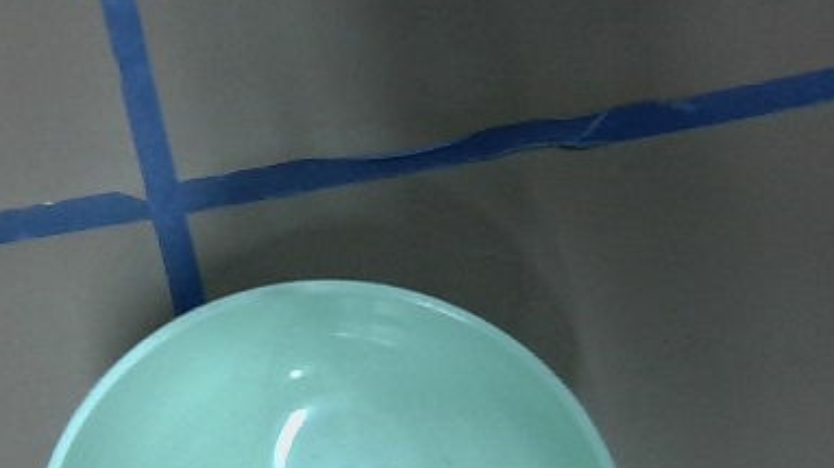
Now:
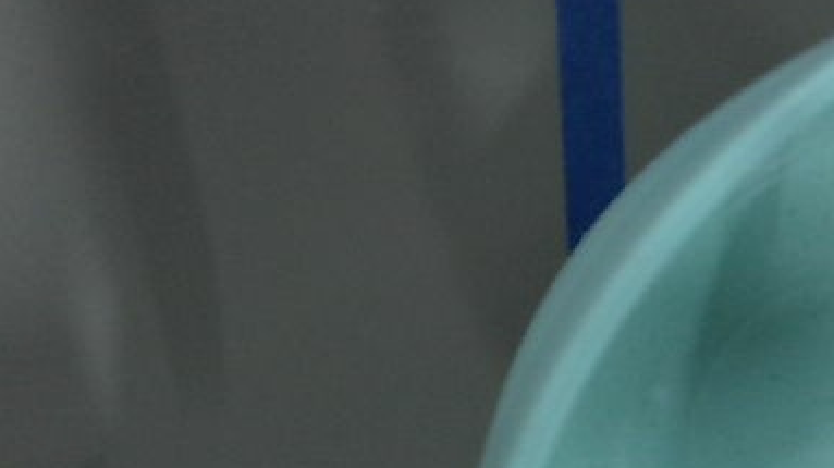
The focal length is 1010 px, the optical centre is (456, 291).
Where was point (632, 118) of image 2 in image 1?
hidden
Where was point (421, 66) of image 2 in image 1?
[102, 315]
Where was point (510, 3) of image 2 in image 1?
[142, 280]
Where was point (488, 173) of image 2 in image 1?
hidden
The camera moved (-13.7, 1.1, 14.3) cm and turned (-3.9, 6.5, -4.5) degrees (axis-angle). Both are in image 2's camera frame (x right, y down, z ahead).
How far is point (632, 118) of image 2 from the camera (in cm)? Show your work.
Match in image 1: hidden, so can't triangulate
Estimated depth ≈ 15.9 cm
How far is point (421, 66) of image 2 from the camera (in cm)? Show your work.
Match in image 1: (102, 315)
Lens distortion: small
Corrected for the turn = (102, 315) rotated by (3.9, -6.5, 4.5) degrees = (-31, 212)
Disparity in x = -31 - 421 = -452 px
Pixels from centre = -31 - 456 = -487 px
Depth = (focal length · move right - pixels from centre · move ahead) / disparity = (1010 · (-13.7) - (-487) · 14.3) / (-452) = (-13837 - (-6964.1)) / (-452) = -6872.9 / (-452) = 15.2 cm
